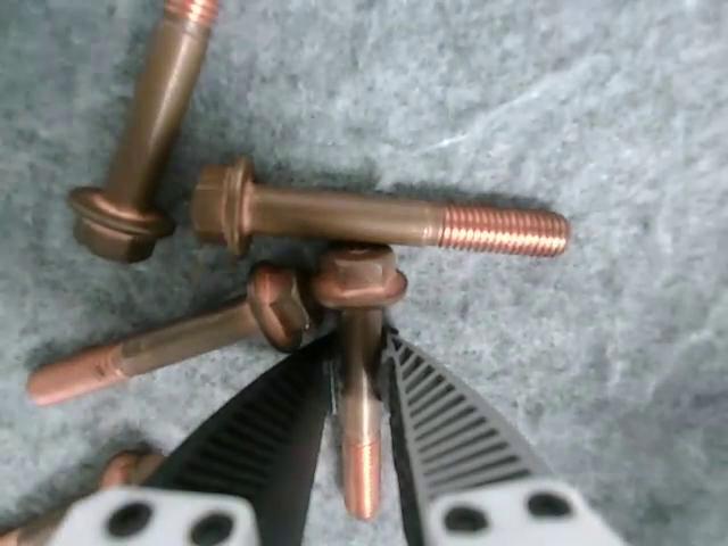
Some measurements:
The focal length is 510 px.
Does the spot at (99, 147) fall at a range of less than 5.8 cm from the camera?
nope
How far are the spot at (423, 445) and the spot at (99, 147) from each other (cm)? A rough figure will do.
around 9 cm
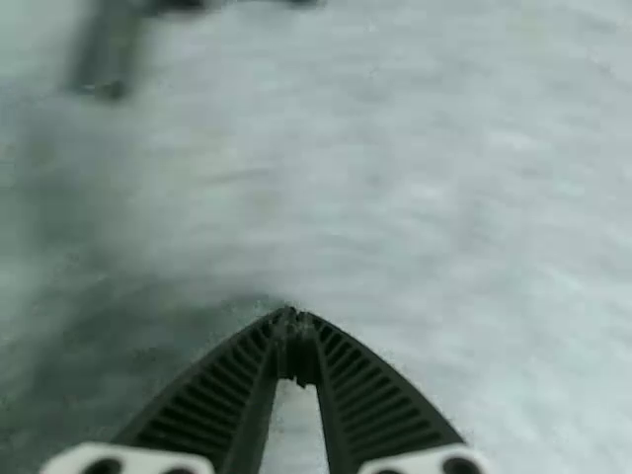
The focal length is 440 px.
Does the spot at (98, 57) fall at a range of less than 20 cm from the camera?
yep
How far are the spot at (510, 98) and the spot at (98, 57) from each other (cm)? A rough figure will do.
around 14 cm
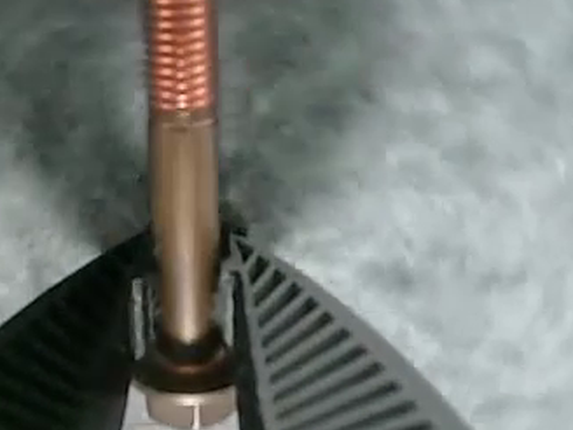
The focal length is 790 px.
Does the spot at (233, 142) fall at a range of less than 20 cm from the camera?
yep
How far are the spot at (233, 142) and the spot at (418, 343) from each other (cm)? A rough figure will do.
around 5 cm
